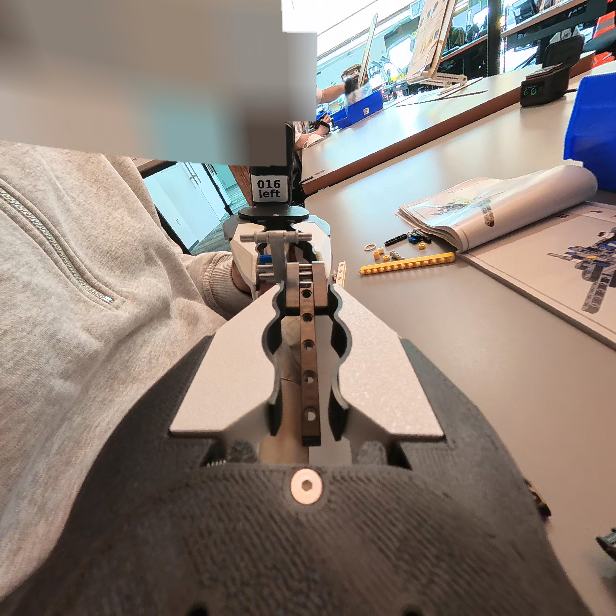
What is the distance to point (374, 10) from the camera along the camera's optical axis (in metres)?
4.381

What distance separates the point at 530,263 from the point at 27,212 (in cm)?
37.5

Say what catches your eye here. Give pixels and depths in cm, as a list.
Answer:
- yellow long beam [406,265]: 29.1 cm

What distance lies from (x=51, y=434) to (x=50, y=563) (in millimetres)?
141

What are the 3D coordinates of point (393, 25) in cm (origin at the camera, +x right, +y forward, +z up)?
(146.9, 445.8, 487.3)

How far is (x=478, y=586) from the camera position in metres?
0.039

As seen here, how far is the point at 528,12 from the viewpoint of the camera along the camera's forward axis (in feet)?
9.332

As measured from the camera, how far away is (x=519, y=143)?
43.4 centimetres

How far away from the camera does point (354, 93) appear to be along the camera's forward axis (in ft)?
5.392

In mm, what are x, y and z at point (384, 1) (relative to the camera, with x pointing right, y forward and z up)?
(1272, 4314, 5117)

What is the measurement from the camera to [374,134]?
0.955 metres

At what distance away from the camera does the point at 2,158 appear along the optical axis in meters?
0.169

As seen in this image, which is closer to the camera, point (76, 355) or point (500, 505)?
point (500, 505)

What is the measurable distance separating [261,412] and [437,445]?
1.73 inches

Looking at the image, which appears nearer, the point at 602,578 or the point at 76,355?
the point at 602,578

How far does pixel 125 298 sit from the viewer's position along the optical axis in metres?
0.211

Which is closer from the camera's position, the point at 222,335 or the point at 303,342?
the point at 222,335

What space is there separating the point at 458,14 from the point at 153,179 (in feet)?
16.400
